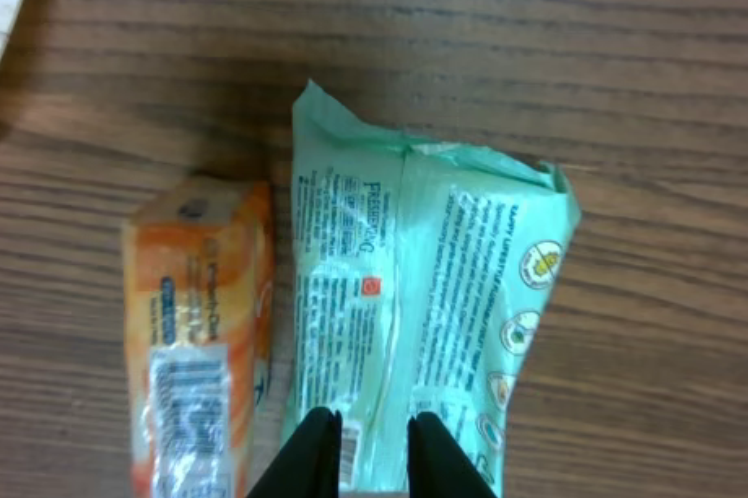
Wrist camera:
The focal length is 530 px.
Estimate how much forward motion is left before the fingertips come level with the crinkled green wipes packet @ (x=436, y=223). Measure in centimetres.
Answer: 4.9 centimetres
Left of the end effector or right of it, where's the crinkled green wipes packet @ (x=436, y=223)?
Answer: right
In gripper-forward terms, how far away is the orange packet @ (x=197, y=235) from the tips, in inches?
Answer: 0.9 inches
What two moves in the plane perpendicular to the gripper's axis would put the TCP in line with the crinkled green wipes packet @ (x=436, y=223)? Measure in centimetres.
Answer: right 1.4 centimetres; up 2.1 centimetres
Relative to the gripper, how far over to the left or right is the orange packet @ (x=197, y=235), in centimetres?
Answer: left 3.6 centimetres
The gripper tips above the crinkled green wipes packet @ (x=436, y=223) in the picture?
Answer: no
